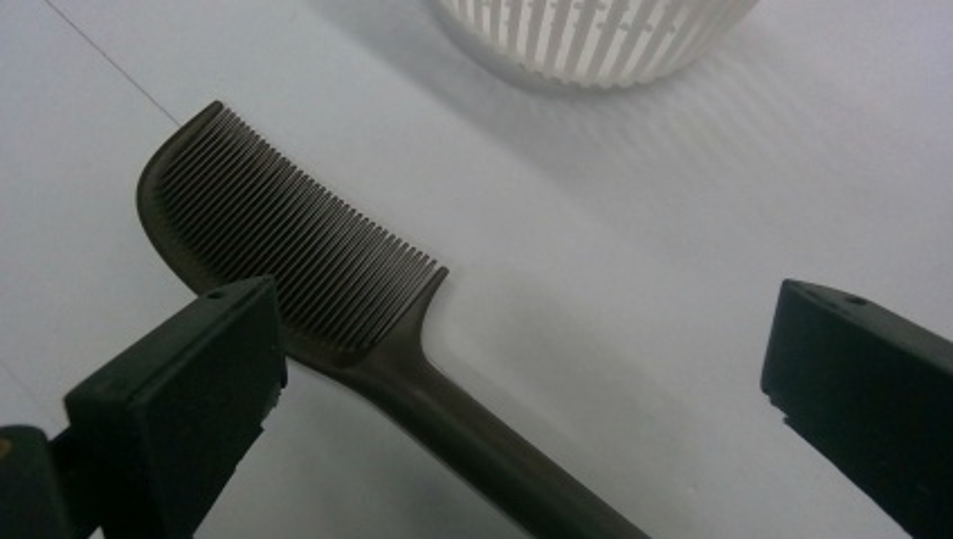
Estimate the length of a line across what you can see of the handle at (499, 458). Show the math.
Actual size ≈ 1.9 cm
Opposite edges: (477, 487), (518, 436)
Size in the image = sqrt((518 - 477)^2 + (487 - 436)^2) = 65 px
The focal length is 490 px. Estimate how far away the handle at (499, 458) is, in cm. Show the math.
Distance = focal length * actual size / size in the image = 490 * 1.9 / 65 = 14.3 cm
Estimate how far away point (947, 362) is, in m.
0.06
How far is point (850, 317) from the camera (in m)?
0.08
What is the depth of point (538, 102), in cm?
17.0
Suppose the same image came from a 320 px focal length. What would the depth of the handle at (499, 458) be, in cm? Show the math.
Distance = focal length * actual size / size in the image = 320 * 1.9 / 65 = 9.4 cm
